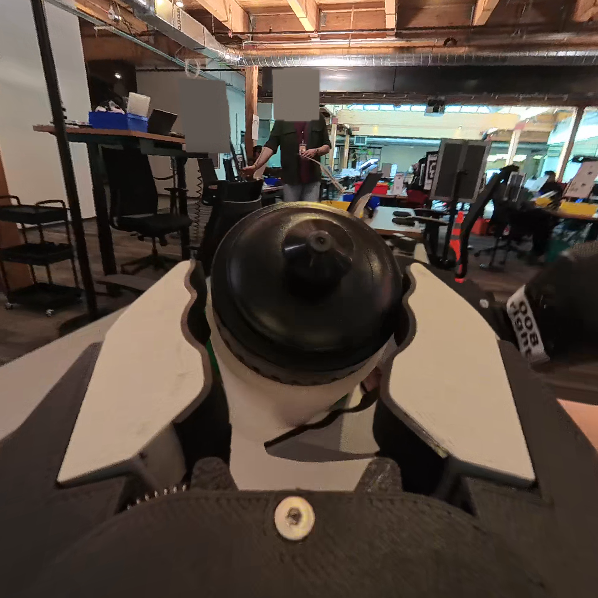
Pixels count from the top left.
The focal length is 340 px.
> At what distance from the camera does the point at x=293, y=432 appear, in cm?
17.3
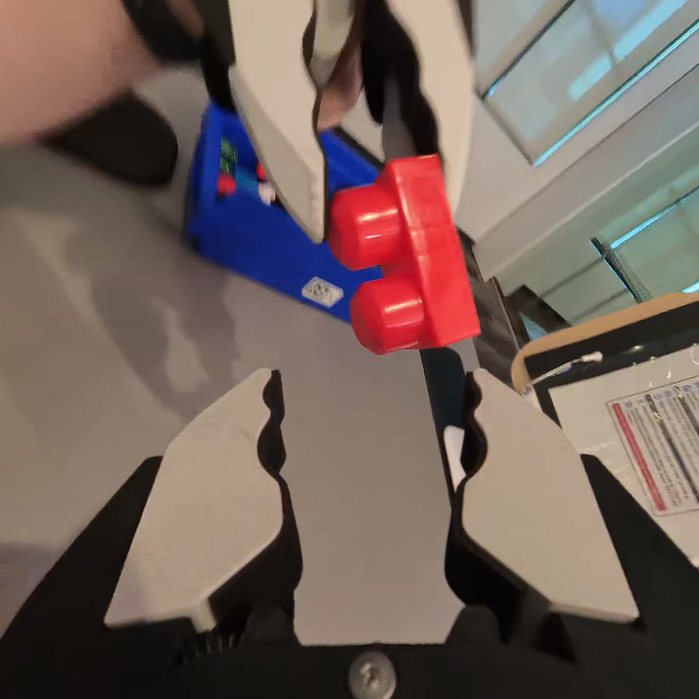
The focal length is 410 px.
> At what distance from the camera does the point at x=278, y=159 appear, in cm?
14.3
